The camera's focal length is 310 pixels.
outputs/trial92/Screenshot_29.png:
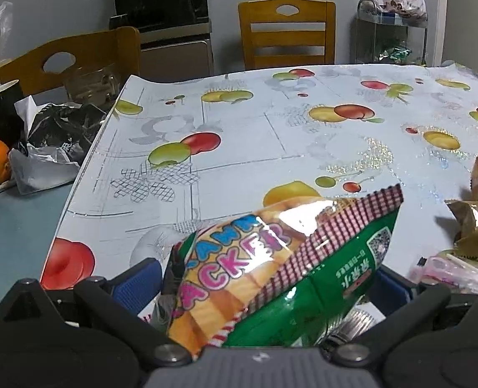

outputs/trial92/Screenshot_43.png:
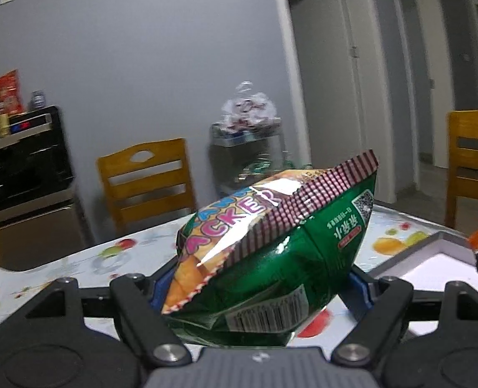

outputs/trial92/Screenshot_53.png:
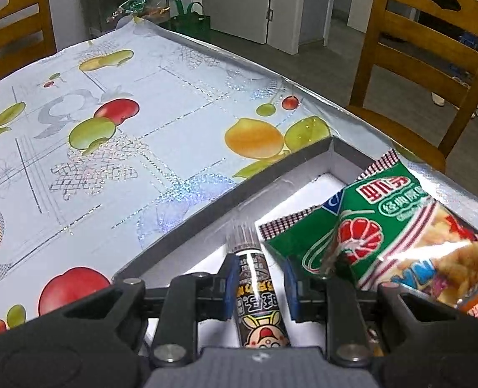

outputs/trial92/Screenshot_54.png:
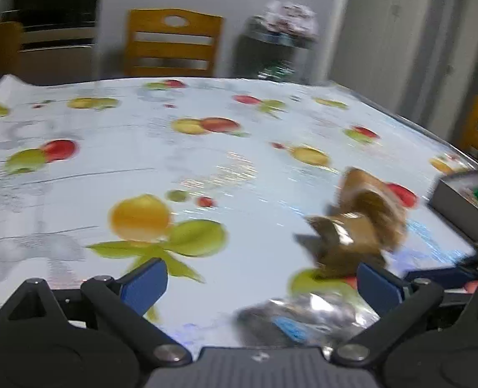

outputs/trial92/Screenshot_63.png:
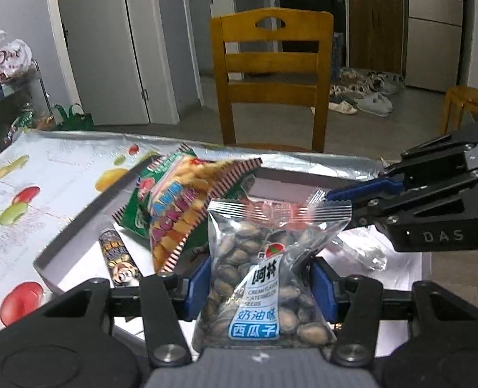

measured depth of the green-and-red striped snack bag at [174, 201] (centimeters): 21.8
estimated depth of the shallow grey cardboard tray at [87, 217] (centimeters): 28.2
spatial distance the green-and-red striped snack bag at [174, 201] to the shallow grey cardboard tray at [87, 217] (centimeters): 12.5
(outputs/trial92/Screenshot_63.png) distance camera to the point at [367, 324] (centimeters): 6.9
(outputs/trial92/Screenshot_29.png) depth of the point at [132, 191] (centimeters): 29.5
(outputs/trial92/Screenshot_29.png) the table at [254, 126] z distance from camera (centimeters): 38.7
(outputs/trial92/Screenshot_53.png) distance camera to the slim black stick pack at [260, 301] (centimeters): 15.8
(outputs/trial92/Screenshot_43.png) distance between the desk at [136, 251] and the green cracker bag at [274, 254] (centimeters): 56.0
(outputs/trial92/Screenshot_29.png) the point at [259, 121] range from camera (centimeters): 39.9
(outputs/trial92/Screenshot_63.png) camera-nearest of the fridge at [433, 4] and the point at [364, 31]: fridge at [433, 4]
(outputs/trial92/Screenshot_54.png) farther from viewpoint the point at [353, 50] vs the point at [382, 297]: point at [353, 50]
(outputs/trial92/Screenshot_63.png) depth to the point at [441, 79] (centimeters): 246.0
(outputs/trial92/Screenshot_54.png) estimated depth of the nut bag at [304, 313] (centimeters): 17.3
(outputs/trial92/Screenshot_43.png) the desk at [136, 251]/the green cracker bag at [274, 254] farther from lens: desk
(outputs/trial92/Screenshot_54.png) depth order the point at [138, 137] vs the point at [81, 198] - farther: point at [138, 137]
